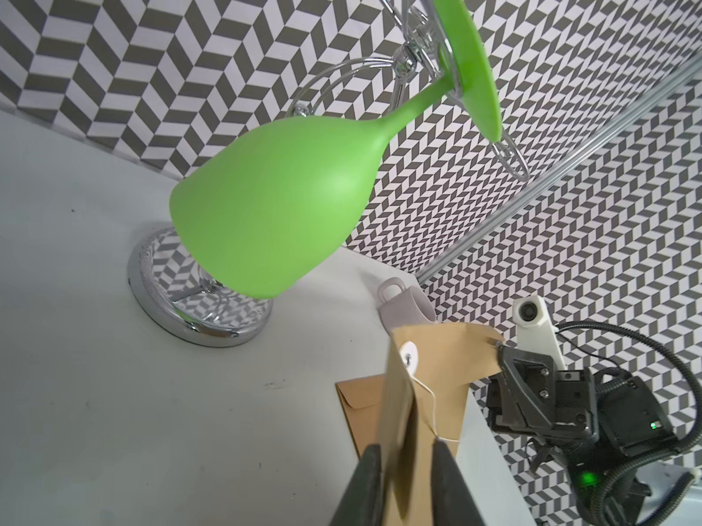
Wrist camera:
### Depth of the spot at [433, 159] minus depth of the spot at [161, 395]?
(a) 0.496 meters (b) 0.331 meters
b

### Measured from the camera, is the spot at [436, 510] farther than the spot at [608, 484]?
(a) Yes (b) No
b

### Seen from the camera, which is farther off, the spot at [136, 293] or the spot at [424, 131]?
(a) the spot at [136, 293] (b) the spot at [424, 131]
b

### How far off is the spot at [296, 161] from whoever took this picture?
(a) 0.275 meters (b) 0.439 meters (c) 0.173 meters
c

